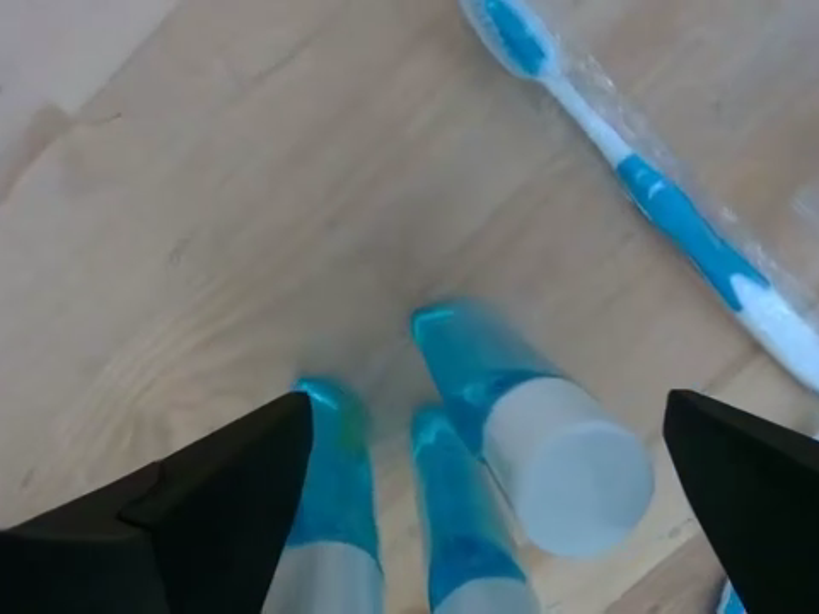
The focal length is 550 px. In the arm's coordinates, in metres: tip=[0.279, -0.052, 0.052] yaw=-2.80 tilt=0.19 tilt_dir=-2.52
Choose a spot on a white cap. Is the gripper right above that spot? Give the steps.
White cap: pixel (569, 461)
Spot straight below the gripper: (485, 408)
Offset right in the image ≈ 0.004 m
Offset up in the image ≈ 0.007 m (measured in the arm's xy plane; from this camera angle, the point appears below the landing spot)
Image right, in the arm's axes = (cos(yaw), sin(yaw)) = (cos(-2.80), sin(-2.80)) = (-0.942, -0.335)
Image up, in the arm's axes = (-sin(yaw), cos(yaw)) = (0.335, -0.942)
Move = offset right × image right + offset up × image up = 0.004 × (-0.942, -0.335) + 0.007 × (0.335, -0.942) = (-0.001, -0.008) m
Target = tip + move = (0.279, -0.052) + (-0.001, -0.008) = (0.278, -0.060) m
Length of the move = √((-0.001)² + (-0.008)²) = 0.008 m
Lined up (within 0.02 m)? 0.008 < 0.02, so yes
